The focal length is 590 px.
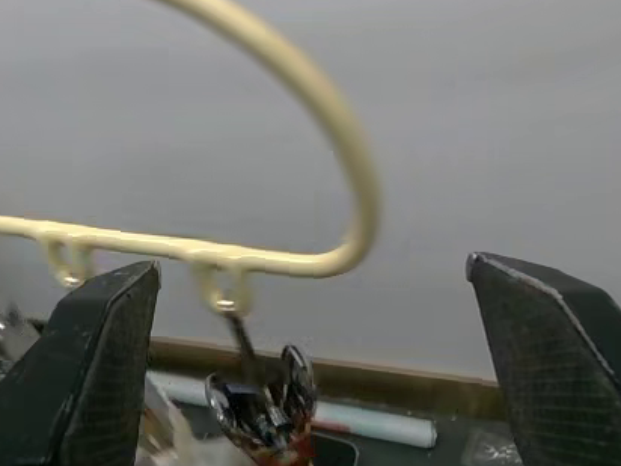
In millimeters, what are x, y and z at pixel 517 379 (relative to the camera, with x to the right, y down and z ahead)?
(31, 22, 93)

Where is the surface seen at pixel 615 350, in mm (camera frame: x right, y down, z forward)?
(36, 14, 72)

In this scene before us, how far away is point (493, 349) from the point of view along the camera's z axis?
10.4 cm

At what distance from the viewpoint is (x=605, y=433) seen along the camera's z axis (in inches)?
2.74

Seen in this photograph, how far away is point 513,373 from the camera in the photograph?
9.5cm

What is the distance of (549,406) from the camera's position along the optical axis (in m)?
0.082

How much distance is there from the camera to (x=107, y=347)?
7.5 cm

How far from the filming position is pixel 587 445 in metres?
0.073

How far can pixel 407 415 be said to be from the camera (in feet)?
3.361

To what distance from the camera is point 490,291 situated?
0.104m

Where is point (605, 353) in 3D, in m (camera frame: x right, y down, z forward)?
(0.034, 0.014, 0.071)

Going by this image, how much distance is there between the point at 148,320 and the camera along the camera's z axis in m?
0.100
